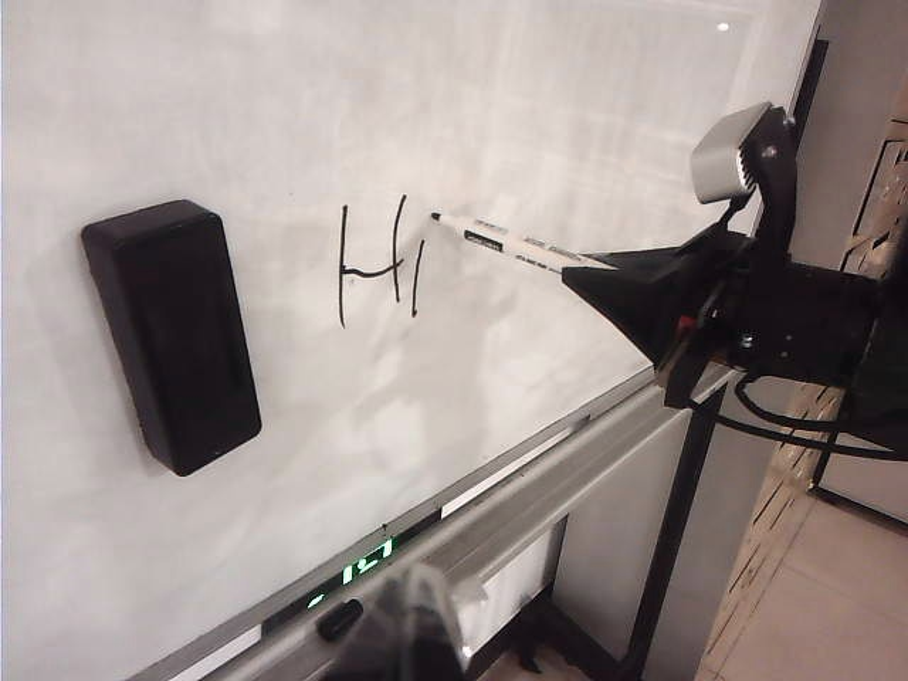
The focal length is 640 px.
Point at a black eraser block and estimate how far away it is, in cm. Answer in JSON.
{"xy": [159, 258], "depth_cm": 26.5}
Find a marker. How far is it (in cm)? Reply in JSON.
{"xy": [528, 248], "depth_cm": 39.4}
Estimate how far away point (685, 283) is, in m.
0.323
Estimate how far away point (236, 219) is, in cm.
31.4
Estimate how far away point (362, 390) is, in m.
0.437
